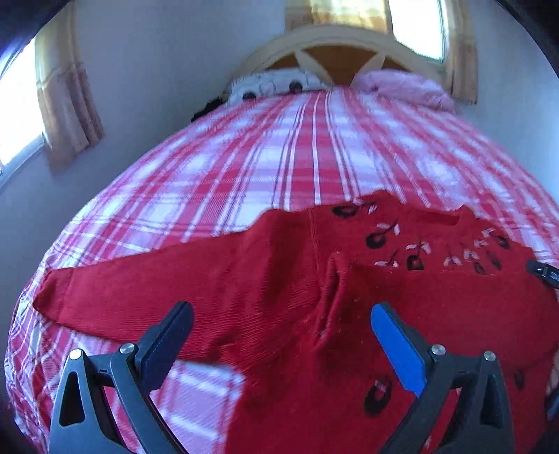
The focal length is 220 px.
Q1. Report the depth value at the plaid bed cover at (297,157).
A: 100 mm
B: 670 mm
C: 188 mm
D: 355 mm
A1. D

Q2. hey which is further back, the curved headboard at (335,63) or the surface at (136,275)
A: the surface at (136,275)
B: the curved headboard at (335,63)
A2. B

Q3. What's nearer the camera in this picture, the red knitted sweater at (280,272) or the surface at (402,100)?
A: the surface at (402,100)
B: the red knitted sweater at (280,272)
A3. B

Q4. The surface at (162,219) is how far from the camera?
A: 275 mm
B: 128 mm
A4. A

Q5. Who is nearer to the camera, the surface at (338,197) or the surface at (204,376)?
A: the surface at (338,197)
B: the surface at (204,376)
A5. B

